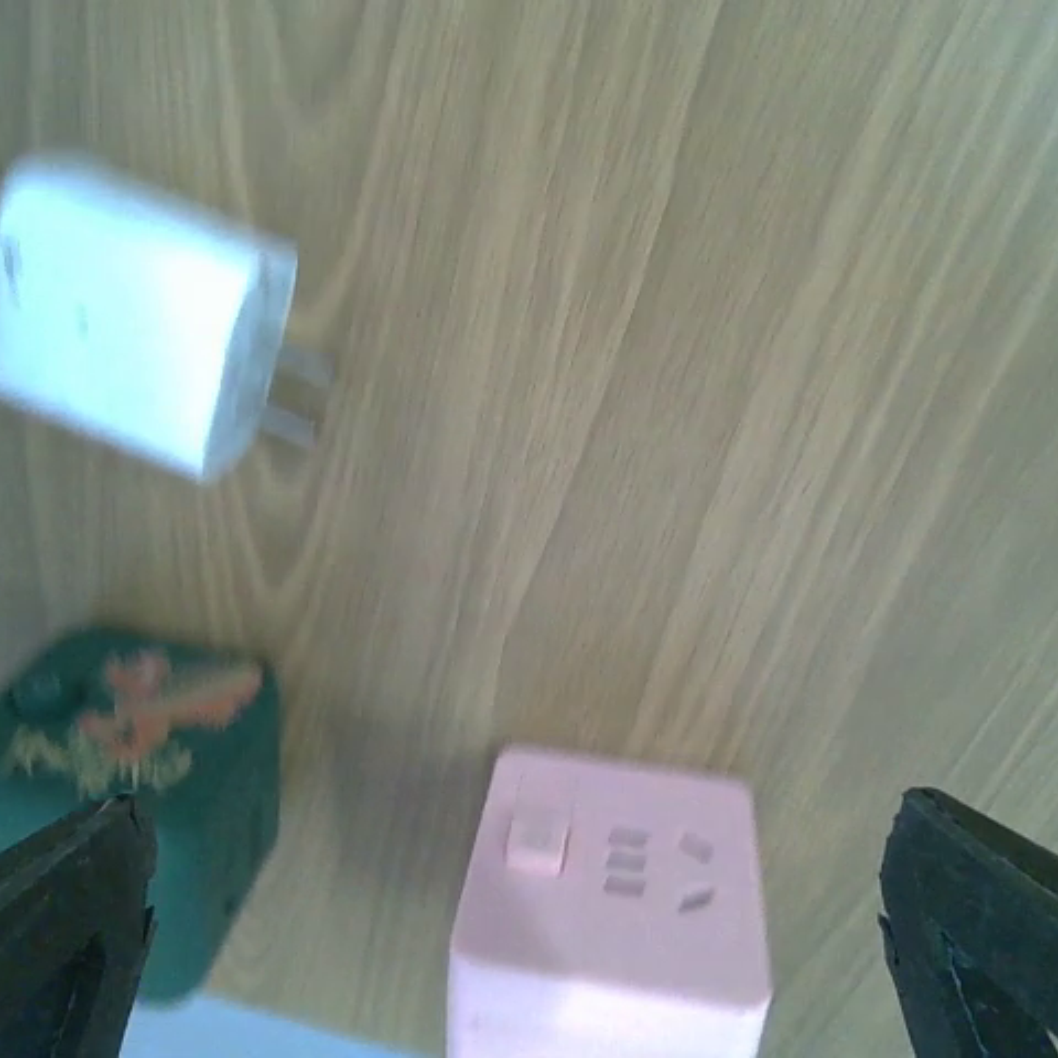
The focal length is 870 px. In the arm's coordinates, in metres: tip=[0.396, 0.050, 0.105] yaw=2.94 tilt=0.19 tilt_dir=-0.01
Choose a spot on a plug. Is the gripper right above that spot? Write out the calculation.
Plug: pixel (137, 307)
Going straight down, the gripper lands at: (595, 501)
Offset right in the image ≈ -0.074 m
Offset up in the image ≈ 0.043 m
Image right, in the arm's axes = (cos(yaw), sin(yaw)) = (cos(2.94), sin(2.94)) = (-0.980, 0.200)
Image up, in the arm's axes = (-sin(yaw), cos(yaw)) = (-0.200, -0.980)
Move = offset right × image right + offset up × image up = -0.074 × (-0.980, 0.200) + 0.043 × (-0.200, -0.980) = (0.064, -0.057) m
Goal = tip + move = (0.396, 0.050) + (0.064, -0.057) = (0.460, -0.007) m
Length of the move = √(0.064² + (-0.057)²) = 0.086 m
Lined up (within 0.02 m)? 0.086 ≥ 0.02, so no
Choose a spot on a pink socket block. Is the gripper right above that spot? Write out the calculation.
Pink socket block: pixel (611, 915)
Going straight down, the gripper lands at: (595, 501)
Offset right in the image ≈ 0.010 m
Offset up in the image ≈ -0.067 m
Image right, in the arm's axes = (cos(yaw), sin(yaw)) = (cos(2.94), sin(2.94)) = (-0.980, 0.200)
Image up, in the arm's axes = (-sin(yaw), cos(yaw)) = (-0.200, -0.980)
Move = offset right × image right + offset up × image up = 0.010 × (-0.980, 0.200) + (-0.067) × (-0.200, -0.980) = (0.004, 0.068) m
Goal = tip + move = (0.396, 0.050) + (0.004, 0.068) = (0.400, 0.118) m
Length of the move = √(0.004² + 0.068²) = 0.068 m
Lined up (within 0.02 m)? 0.068 ≥ 0.02, so no
